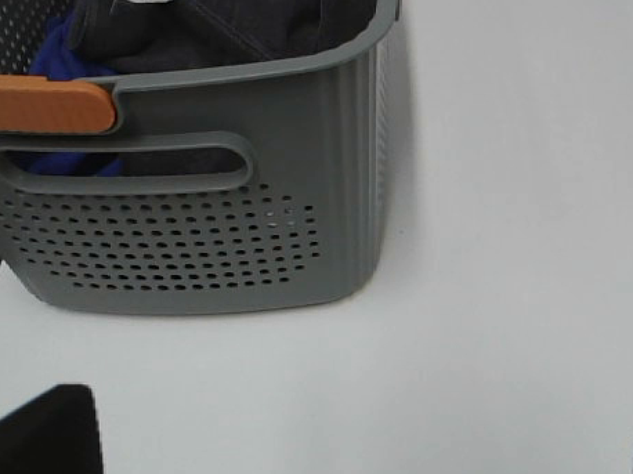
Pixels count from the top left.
Shifting the gripper to the camera's left: is that moving closer to the orange handle?

yes

If you faced the camera, which of your ears, right or left, would be nearer to the orange handle?

right

